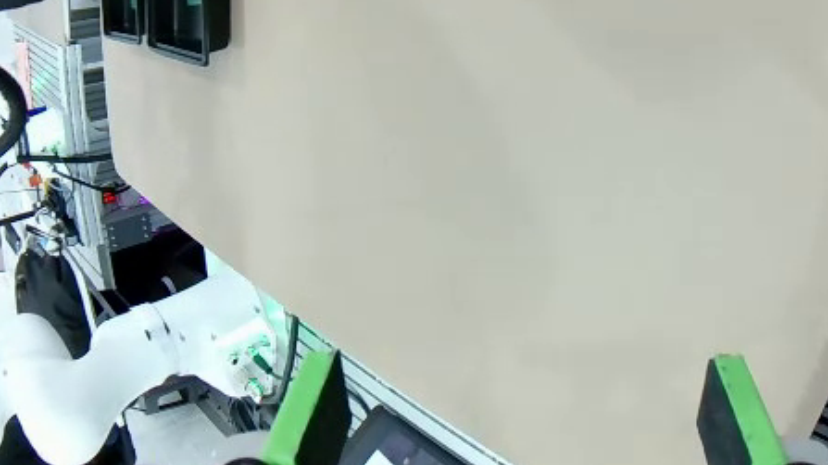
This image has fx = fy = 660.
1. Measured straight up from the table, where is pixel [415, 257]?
0.0 inches
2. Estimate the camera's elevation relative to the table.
10.5 inches
